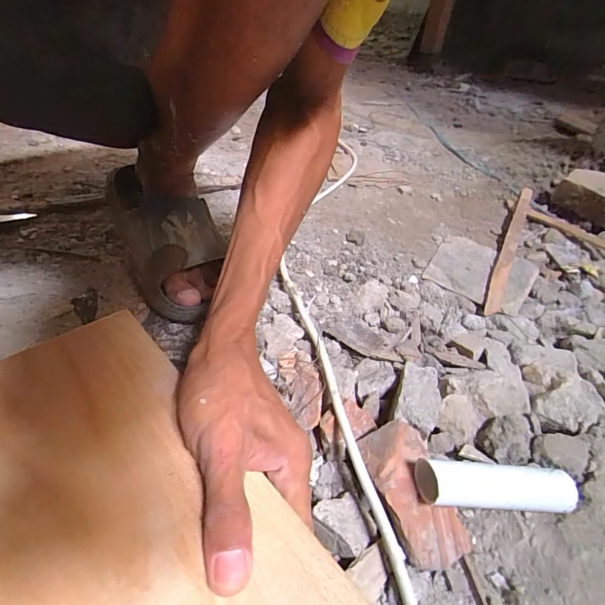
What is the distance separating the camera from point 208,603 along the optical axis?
0.18 meters

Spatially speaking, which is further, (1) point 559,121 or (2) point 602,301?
(1) point 559,121

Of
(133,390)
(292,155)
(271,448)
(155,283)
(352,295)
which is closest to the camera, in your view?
(271,448)

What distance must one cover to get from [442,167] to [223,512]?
0.92 m

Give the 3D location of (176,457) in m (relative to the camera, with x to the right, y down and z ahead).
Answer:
(-0.077, 0.095, 0.230)

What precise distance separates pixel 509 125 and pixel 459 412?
4.524 feet

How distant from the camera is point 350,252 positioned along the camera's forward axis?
0.58m

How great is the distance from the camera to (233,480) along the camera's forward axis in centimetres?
20.6

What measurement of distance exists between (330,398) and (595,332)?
0.41 m

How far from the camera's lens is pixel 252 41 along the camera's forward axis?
198 millimetres

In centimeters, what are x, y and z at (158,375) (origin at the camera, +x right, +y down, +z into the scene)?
(-10.4, 5.3, 27.1)

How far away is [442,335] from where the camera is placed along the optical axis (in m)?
0.46

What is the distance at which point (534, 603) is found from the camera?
0.25 meters

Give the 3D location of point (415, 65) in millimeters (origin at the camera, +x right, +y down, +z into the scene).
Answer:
(580, -1214, 1924)

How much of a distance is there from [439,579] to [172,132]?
1.410ft

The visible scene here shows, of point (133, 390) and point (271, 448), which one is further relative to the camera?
point (133, 390)

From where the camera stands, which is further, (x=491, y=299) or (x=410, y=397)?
(x=491, y=299)

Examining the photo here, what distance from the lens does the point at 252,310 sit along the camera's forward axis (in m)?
0.27

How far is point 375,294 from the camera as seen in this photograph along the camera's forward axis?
51.1cm

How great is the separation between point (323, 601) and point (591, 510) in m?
0.24

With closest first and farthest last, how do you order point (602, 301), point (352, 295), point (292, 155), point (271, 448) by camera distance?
1. point (271, 448)
2. point (292, 155)
3. point (352, 295)
4. point (602, 301)

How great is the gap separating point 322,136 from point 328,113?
0.073 feet

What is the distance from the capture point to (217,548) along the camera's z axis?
0.19 metres
